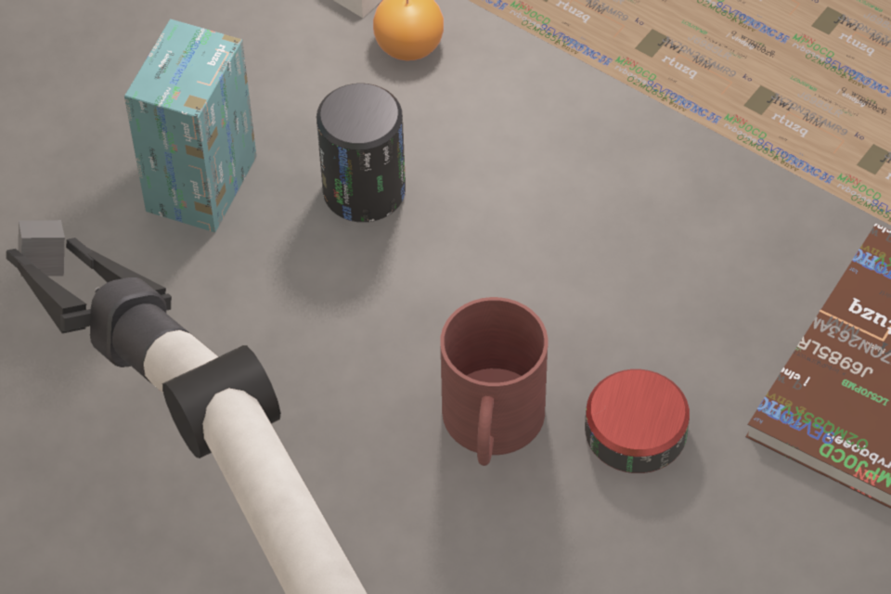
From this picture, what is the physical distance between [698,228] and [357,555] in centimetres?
43.8

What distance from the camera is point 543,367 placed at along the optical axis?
1928 millimetres

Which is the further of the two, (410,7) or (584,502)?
(410,7)

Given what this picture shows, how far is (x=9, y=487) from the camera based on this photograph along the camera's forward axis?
197.7 centimetres

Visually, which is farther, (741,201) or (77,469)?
(741,201)

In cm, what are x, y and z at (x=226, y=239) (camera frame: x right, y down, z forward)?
(-19.2, -5.0, 212.1)

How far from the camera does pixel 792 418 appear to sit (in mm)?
1983

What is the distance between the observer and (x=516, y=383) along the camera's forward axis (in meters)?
1.908

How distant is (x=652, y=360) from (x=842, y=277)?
7.10 inches

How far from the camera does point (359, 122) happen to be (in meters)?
2.055

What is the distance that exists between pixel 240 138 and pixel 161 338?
0.465 meters

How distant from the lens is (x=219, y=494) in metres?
1.971

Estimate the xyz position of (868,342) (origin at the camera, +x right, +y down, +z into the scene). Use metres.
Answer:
(0.355, 0.038, 2.026)

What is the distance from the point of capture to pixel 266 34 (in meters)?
2.260

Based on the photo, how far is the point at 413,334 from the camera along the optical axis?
6.760 feet

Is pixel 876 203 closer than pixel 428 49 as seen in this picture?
No

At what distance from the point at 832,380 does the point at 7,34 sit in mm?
838
